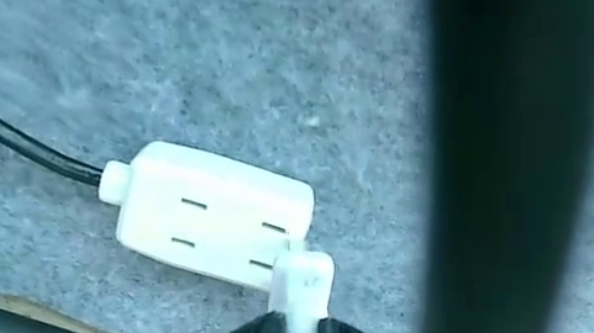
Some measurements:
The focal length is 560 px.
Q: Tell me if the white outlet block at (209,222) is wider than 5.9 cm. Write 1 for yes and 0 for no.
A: 0
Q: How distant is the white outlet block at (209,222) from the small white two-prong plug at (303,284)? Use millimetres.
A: 32 mm.
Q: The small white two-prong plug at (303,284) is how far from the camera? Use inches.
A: 5.4 in.
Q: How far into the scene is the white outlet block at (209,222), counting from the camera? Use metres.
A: 0.149 m.
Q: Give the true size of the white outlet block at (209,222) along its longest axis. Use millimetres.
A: 57 mm.
